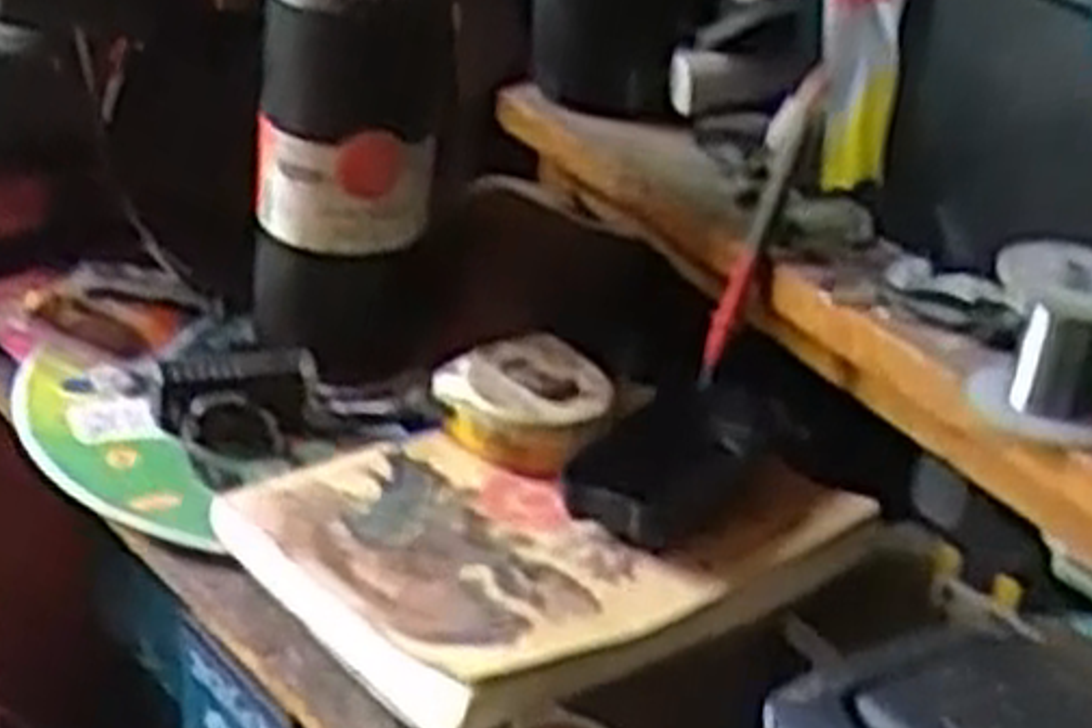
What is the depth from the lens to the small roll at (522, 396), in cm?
71.1
